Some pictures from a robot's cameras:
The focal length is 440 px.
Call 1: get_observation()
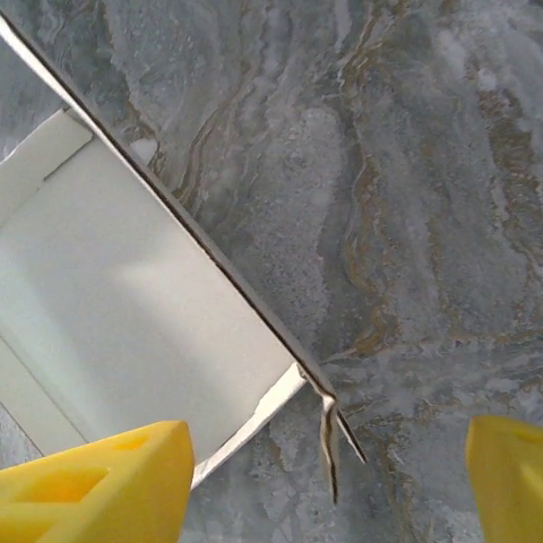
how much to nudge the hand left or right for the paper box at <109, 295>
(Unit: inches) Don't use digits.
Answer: Left by five inches.
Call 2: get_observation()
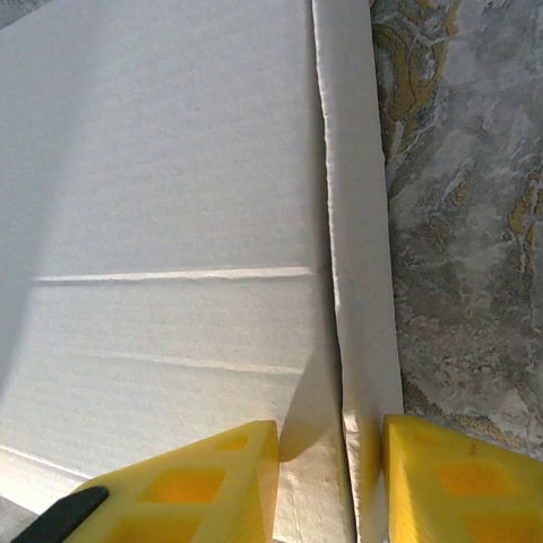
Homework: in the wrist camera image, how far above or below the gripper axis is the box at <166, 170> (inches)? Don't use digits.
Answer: Up by two inches.
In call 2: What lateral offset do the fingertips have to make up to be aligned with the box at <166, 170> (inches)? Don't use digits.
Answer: Left by two inches.
